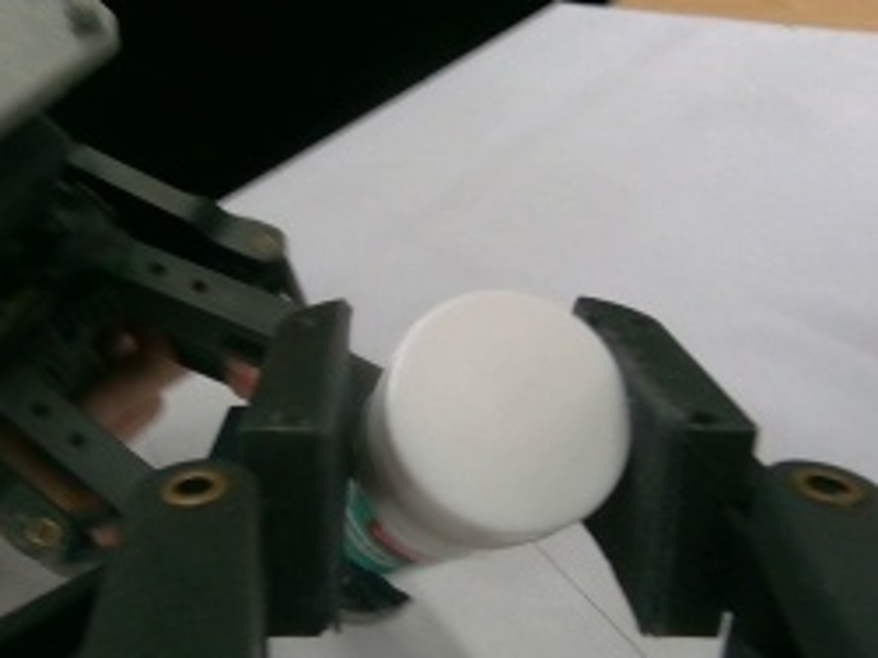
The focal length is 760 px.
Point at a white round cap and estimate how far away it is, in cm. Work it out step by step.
Location: (494, 418)
Opposite edges: (369, 420), (627, 420)
Apparent span = 627 − 369 = 258 px
Physical span ≈ 2.8 cm
Distance = focal length × physical span / apparent span = 760 × 2.8 / 258 = 8.2 cm
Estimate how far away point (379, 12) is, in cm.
104.7
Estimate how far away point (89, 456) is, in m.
0.142
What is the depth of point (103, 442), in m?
0.144
